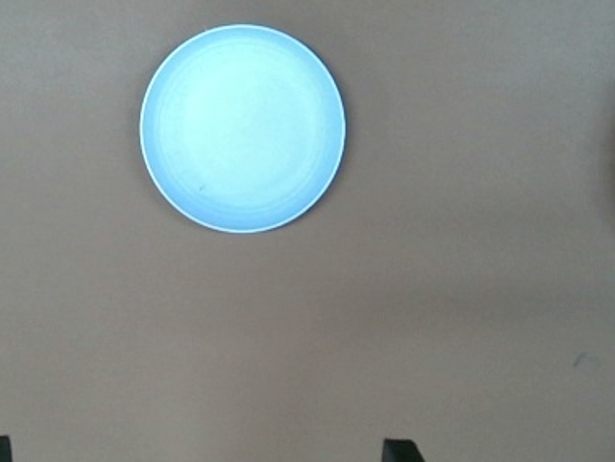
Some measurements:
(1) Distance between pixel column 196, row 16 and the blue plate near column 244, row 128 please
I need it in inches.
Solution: I'd say 4.6 in.
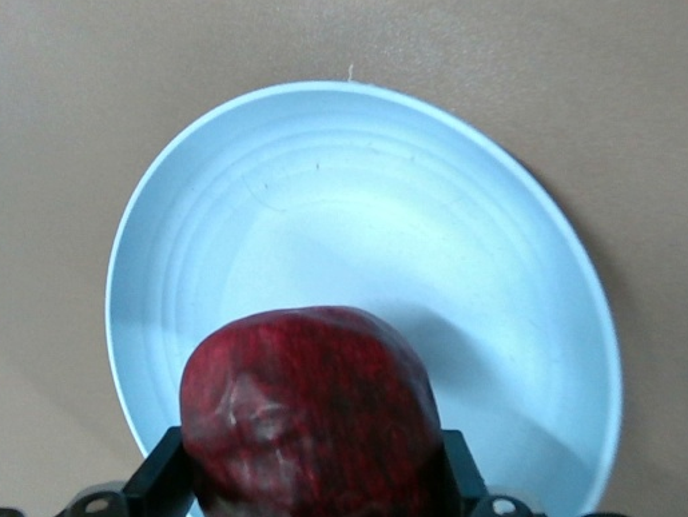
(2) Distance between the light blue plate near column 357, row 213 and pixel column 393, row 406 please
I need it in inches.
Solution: I'd say 3.1 in.
